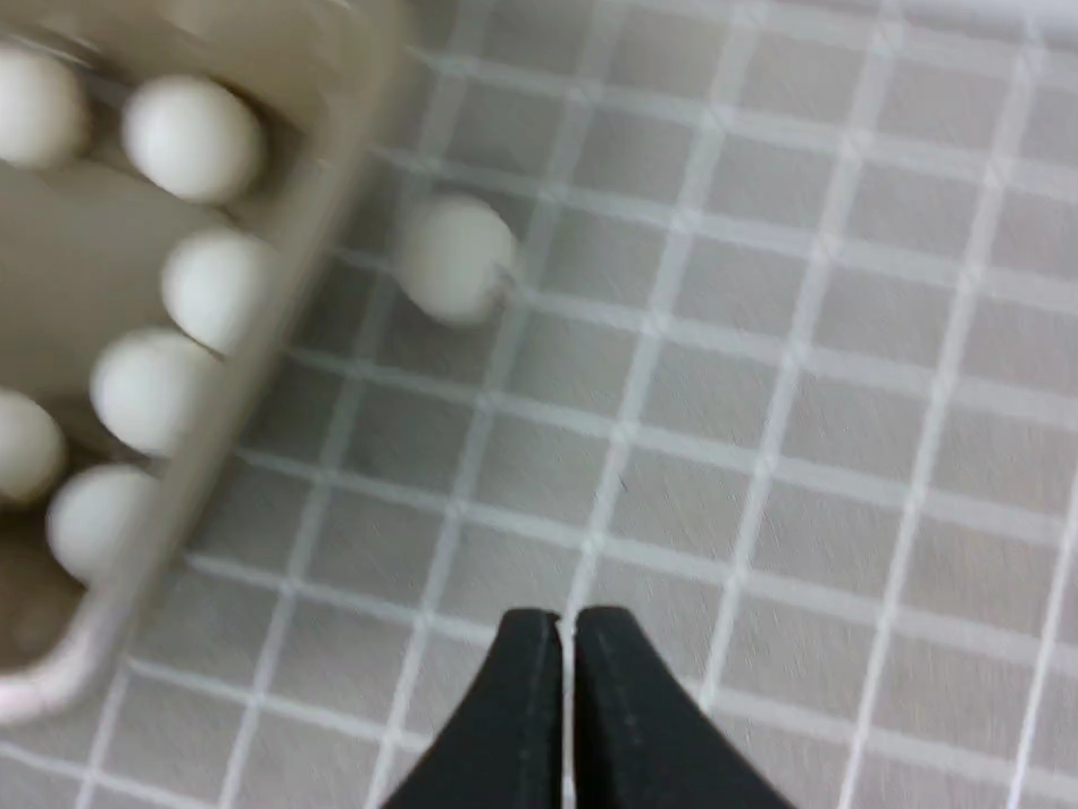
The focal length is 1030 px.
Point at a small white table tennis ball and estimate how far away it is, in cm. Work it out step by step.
Location: (192, 128)
Endpoints: (158, 184), (228, 90)
Apparent size = √((228 − 158)² + (184 − 90)²) = 117 px
Real size ≈ 4.0 cm
Depth = focal length × real size / apparent size = 1030 × 4.0 / 117 = 35.2 cm
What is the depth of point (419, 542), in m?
0.346
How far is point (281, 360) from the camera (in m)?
0.361
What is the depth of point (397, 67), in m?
0.273
